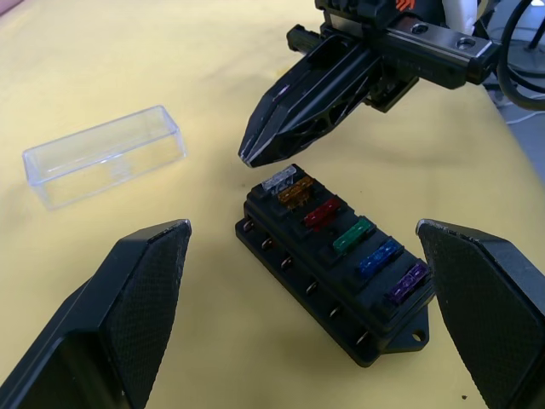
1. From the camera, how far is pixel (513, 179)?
Approximately 20.8 cm.
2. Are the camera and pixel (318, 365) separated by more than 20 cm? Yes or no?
No.
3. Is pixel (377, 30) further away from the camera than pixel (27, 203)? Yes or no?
No.
